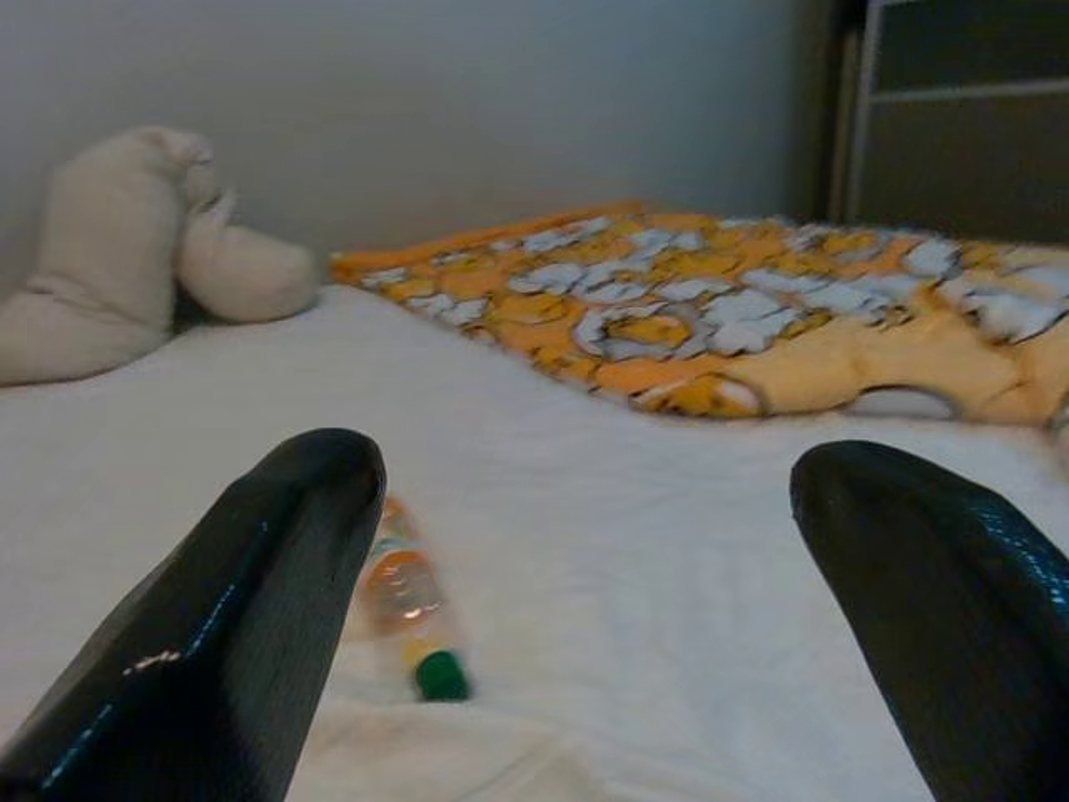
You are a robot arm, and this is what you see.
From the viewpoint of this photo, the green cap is 38.3 centimetres away.
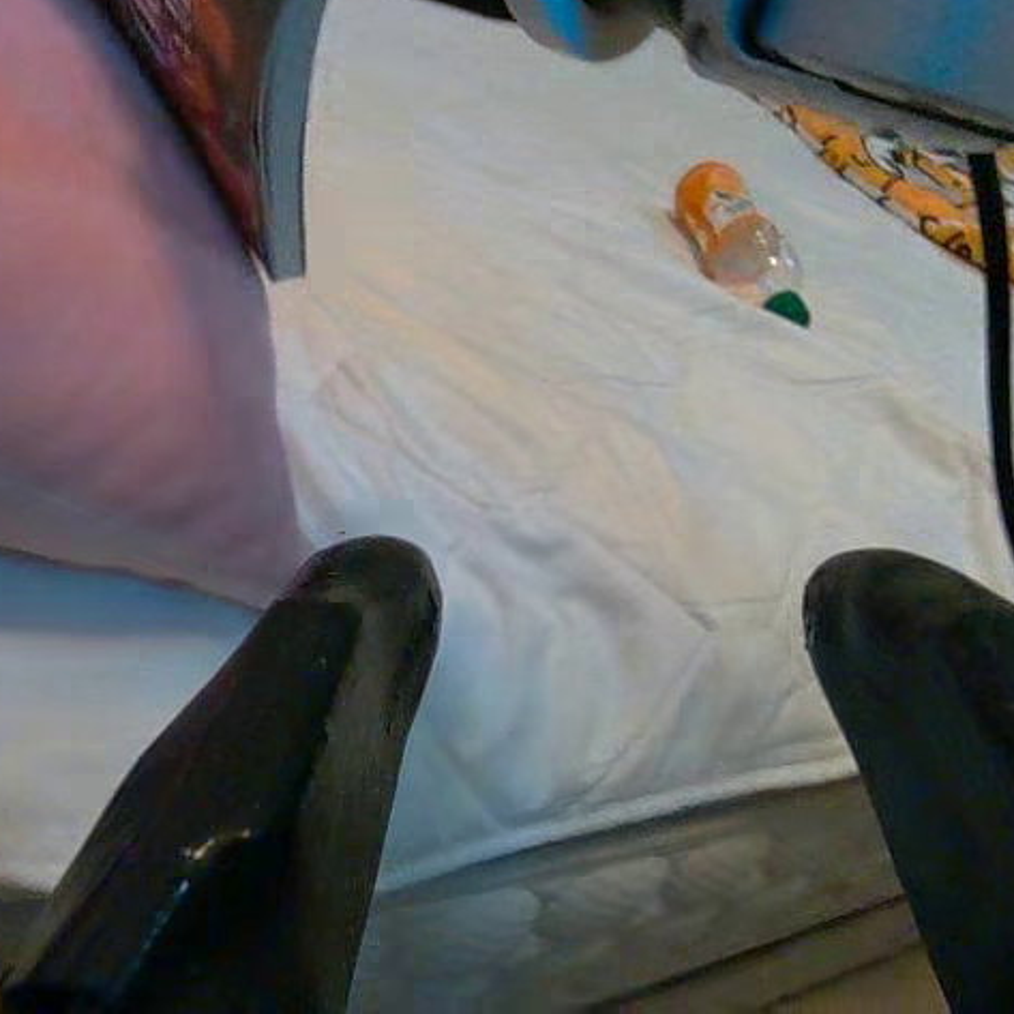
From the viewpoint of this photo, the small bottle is 64.1 centimetres away.
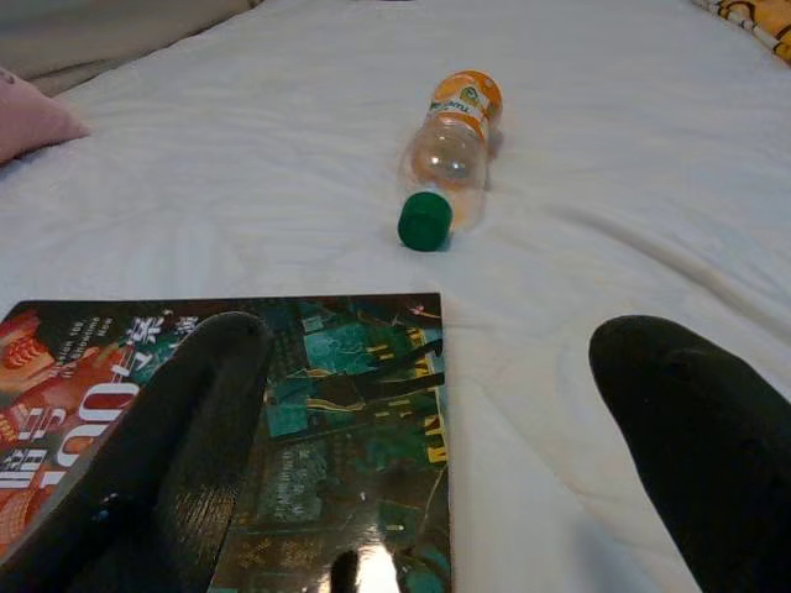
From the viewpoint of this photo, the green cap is 27.3 centimetres away.
